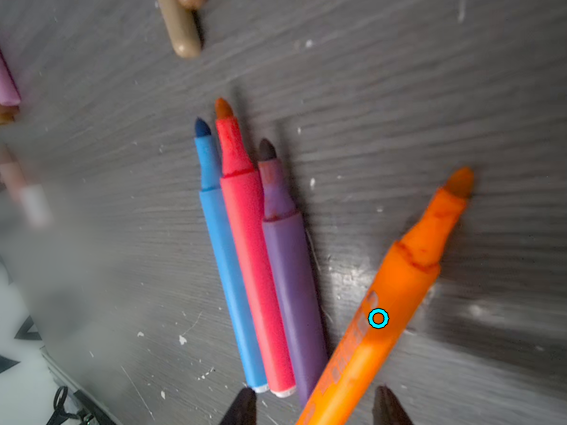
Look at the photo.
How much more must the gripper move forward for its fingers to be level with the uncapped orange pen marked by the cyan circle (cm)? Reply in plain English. Something like 0.8 cm.
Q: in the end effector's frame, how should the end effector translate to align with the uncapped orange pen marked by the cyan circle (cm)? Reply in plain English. Go 1.8 cm to the right and 2.3 cm up.
